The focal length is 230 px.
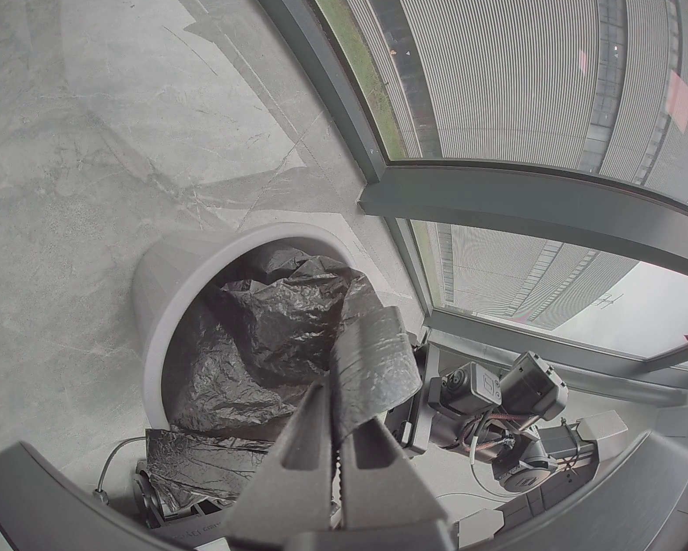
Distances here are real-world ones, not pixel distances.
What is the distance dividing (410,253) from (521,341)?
51.45 inches

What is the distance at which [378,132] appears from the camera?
557 mm

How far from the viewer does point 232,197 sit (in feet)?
1.108

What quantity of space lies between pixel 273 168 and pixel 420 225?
674 mm

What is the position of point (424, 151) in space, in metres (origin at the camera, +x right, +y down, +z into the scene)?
(0.227, -0.340, 0.564)

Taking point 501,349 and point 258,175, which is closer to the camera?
point 258,175

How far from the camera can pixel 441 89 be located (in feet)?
1.237

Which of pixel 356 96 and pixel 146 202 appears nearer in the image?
pixel 146 202

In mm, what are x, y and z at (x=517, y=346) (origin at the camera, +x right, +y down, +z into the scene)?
(1319, 552, 1451)

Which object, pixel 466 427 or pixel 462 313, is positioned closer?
pixel 466 427

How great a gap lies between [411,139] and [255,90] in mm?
416

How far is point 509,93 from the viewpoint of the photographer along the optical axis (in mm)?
309

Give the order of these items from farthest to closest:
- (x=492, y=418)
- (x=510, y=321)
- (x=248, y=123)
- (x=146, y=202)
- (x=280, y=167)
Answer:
(x=510, y=321), (x=280, y=167), (x=248, y=123), (x=146, y=202), (x=492, y=418)

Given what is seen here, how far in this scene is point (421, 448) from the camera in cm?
14.1

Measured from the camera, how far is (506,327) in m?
1.537

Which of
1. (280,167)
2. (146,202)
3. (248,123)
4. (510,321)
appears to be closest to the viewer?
(146,202)

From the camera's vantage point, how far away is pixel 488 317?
5.044ft

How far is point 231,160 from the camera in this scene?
317 mm

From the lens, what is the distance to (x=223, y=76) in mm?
253

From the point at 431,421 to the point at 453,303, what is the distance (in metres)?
1.590

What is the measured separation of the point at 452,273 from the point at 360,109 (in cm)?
100.1

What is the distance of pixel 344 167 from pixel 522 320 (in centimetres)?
159.0

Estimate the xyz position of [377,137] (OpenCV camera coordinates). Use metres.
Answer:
(0.098, -0.383, 0.568)
